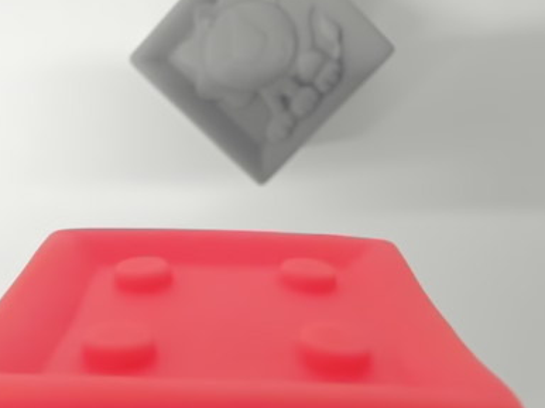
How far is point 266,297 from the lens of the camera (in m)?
0.087

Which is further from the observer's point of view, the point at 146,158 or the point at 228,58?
the point at 146,158

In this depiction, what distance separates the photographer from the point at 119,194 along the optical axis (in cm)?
26.8

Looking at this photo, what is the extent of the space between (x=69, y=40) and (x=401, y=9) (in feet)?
0.383

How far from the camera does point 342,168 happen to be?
269 millimetres

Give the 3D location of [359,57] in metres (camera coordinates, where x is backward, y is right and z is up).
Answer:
(-0.210, 0.025, 0.042)

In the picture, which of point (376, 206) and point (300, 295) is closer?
point (300, 295)

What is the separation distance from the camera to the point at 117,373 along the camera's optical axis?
6.7cm

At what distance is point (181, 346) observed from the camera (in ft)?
0.239

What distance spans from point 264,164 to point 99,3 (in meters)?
0.089

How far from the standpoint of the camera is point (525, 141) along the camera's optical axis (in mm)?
270

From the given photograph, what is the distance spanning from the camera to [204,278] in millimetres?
91

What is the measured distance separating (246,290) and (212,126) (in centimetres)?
13.0

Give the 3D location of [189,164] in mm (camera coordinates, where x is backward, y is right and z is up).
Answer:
(-267, -31, 15)

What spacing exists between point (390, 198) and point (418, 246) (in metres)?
0.022

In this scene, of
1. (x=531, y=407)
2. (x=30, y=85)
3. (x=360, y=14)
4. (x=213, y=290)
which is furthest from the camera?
(x=531, y=407)

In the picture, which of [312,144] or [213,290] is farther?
[312,144]

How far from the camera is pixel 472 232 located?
0.912 ft

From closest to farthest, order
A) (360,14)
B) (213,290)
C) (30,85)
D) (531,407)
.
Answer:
1. (213,290)
2. (360,14)
3. (30,85)
4. (531,407)

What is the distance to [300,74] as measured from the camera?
0.689ft

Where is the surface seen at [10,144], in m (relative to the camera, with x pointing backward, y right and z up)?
(-0.262, -0.097, 0.022)

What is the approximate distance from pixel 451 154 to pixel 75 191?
0.141 m

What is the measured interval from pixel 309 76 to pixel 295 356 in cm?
14.7
